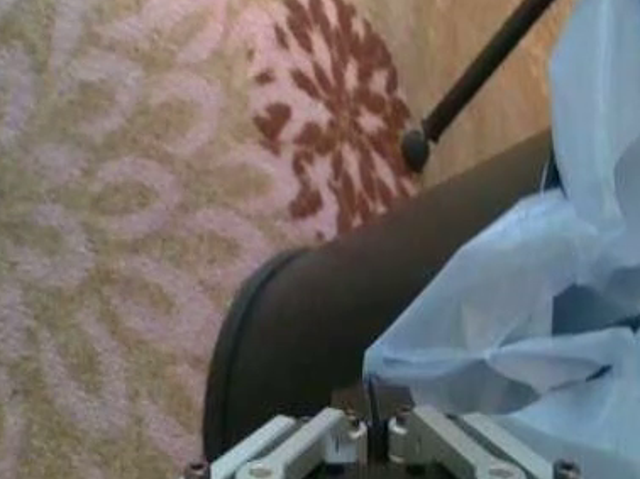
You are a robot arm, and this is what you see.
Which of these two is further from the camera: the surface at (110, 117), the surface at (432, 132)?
That would be the surface at (432, 132).
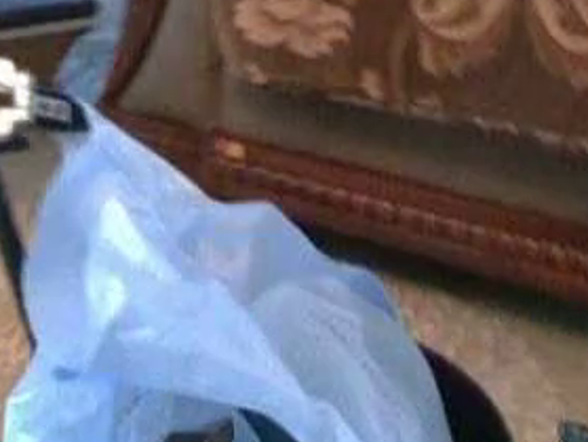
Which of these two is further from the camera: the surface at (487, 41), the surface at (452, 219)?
That would be the surface at (452, 219).
